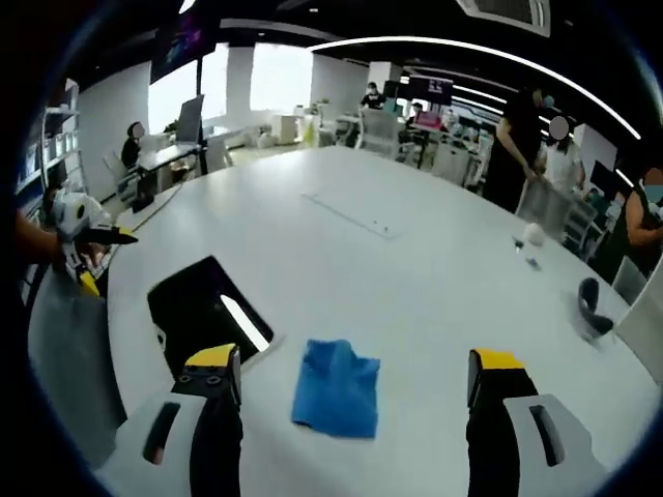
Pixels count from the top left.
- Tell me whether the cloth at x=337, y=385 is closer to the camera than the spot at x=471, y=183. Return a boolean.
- true
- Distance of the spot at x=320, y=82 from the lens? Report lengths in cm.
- The spot at x=320, y=82 sits about 438.0 centimetres away.
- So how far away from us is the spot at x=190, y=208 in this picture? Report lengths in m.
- Somewhere near 0.497 metres.
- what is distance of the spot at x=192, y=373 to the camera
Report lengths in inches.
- Looks like 2.6 inches.
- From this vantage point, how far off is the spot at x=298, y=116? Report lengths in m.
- 3.697 metres or so.
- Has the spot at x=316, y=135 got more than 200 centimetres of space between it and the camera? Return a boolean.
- true
